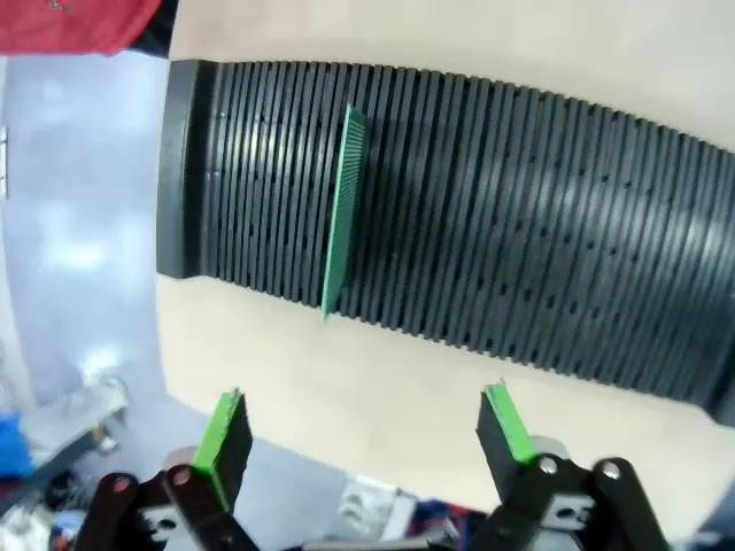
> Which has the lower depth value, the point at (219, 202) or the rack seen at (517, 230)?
The rack seen at (517, 230).
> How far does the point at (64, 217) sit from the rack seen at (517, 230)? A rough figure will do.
202 cm.
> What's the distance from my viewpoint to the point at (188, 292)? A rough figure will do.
37 cm.
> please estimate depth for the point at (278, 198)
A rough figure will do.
29 cm.
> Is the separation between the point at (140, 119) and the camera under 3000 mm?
Yes.
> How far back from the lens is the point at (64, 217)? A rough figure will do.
157 cm.
